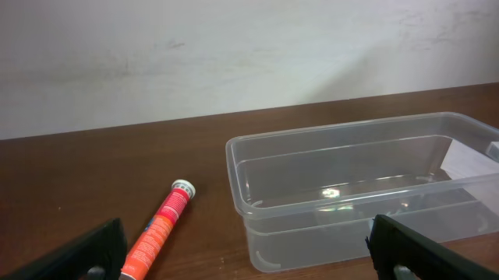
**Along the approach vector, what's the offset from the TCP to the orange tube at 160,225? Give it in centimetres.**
15.0 centimetres

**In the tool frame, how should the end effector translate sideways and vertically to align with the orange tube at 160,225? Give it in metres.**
Left by 0.105 metres, down by 0.147 metres

